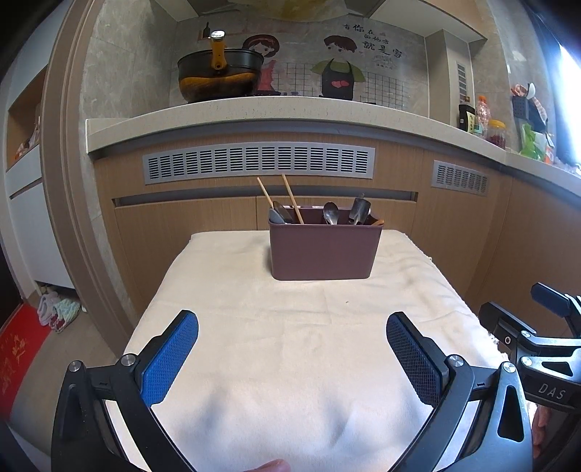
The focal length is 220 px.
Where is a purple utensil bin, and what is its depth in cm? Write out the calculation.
Pixel: (315, 249)
Opposite edges: (270, 244), (378, 242)
Apparent span = sqrt((378 - 270)^2 + (244 - 242)^2) = 108 px
True span ≈ 17.7 cm
Distance from the camera = focal length * true span / apparent span = 220 * 17.7 / 108 = 36.1 cm
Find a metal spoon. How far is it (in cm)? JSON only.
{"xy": [329, 210], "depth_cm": 38.6}
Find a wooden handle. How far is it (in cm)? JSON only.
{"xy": [295, 208], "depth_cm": 39.2}
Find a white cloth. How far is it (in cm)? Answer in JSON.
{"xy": [291, 371], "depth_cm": 22.4}
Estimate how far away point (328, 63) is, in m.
0.796
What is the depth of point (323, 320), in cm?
29.7
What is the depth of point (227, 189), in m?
0.519
